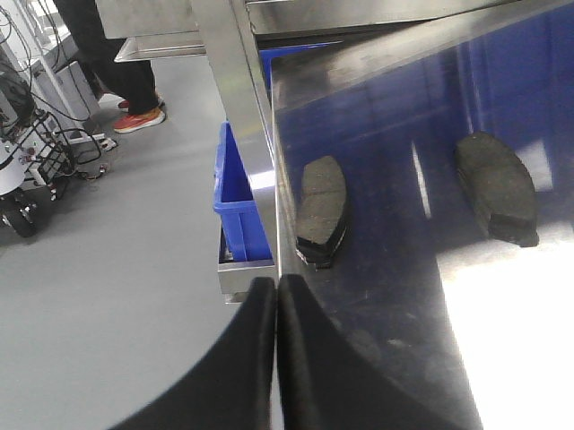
closer: pixel <502, 138> or pixel <512, 276>: pixel <512, 276>
front-most of pixel <213, 317>, pixel <79, 198>: pixel <213, 317>
pixel <47, 128> distance from lens: 195 centimetres
more distant: pixel <73, 319> or pixel <371, 154>: pixel <73, 319>
straight-line distance pixel <213, 317> to pixel <512, 276>: 112 centimetres
